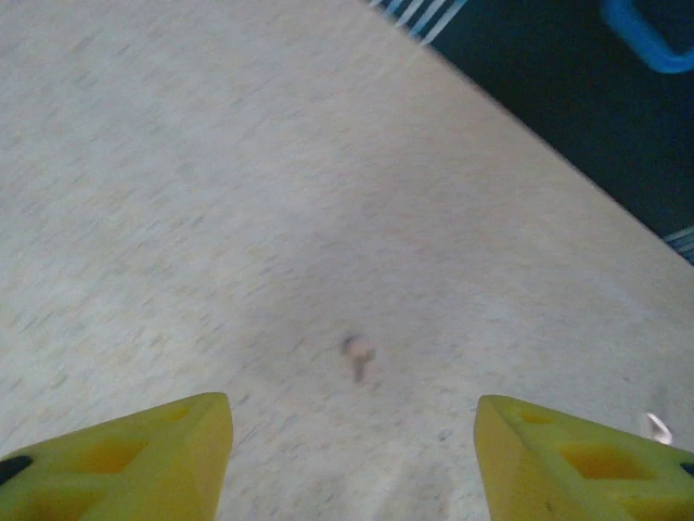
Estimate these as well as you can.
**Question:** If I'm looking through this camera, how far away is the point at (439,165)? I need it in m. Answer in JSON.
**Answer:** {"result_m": 0.43}

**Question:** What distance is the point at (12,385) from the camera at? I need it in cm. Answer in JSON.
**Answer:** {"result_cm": 19}

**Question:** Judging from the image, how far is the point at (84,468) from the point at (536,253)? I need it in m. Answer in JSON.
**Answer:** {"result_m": 0.47}

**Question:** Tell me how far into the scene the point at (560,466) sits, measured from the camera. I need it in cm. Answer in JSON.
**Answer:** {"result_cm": 6}

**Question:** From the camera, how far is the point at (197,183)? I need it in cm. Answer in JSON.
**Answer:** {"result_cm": 28}

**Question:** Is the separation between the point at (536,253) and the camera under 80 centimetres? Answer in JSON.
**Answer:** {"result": true}

